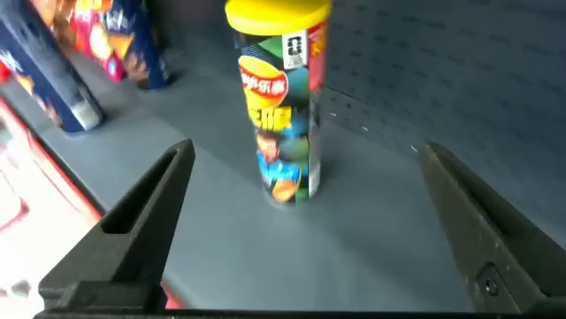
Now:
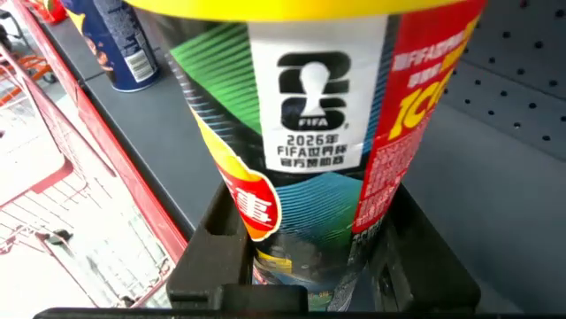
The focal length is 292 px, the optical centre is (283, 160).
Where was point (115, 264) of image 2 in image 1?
hidden
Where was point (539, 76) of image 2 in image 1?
[379, 98]
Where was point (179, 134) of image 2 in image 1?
[123, 168]
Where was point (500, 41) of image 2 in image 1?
[351, 76]
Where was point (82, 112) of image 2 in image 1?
[36, 158]
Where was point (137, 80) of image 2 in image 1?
[84, 127]
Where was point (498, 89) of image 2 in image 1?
[360, 108]
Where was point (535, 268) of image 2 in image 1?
[380, 232]
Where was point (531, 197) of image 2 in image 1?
[385, 184]
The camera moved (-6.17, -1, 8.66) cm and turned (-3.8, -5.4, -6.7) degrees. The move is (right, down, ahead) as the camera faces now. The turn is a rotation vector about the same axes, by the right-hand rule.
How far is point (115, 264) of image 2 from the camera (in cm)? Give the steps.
In image 1: hidden, so can't triangulate
Depth by eye ≈ 119.5 cm
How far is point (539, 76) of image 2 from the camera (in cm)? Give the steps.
In image 1: (379, 98)
Lens distortion: small
Without the rotation = (379, 98) rotated by (3.8, 5.4, 6.7) degrees = (421, 89)
Parallax in x = 421 - 539 = -118 px
Pixels from centre = 421 - 283 = 138 px
Depth = (focal length · move right - pixels from centre · move ahead) / parallax = (292 · (-6.17) - 138 · 8.66) / (-118) = (-1801.64 - 1195.08) / (-118) = -2996.72 / (-118) = 25.4 cm
